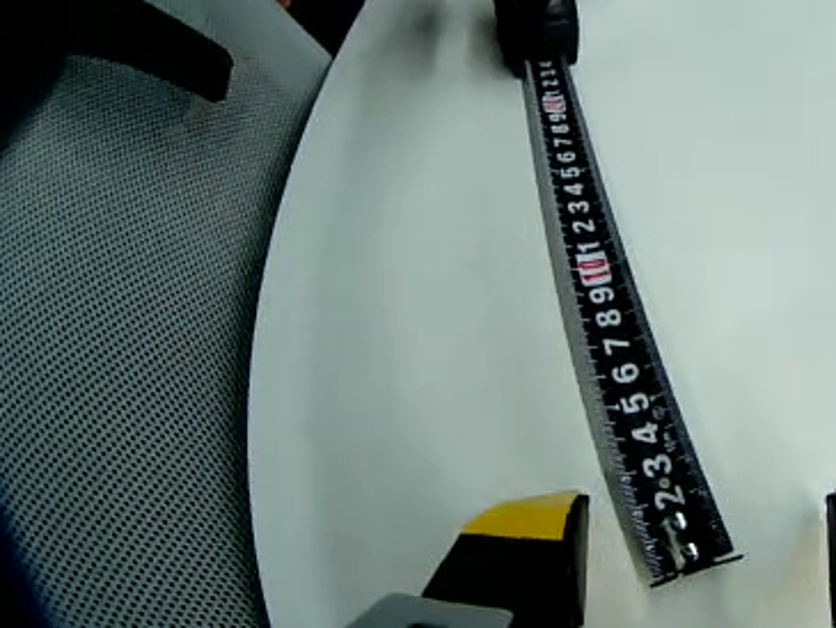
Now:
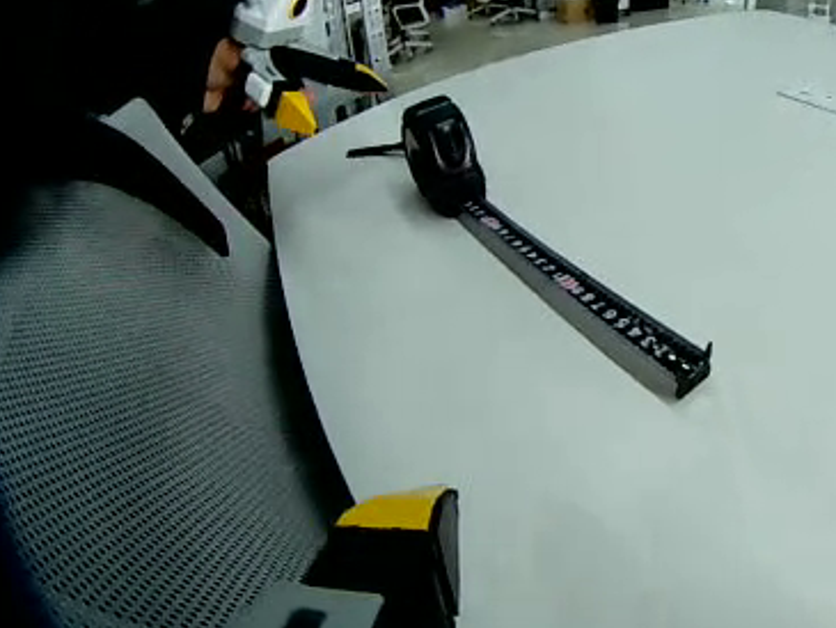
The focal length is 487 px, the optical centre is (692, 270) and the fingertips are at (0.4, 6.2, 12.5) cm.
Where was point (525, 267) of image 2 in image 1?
[548, 178]
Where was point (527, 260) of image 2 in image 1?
[556, 168]
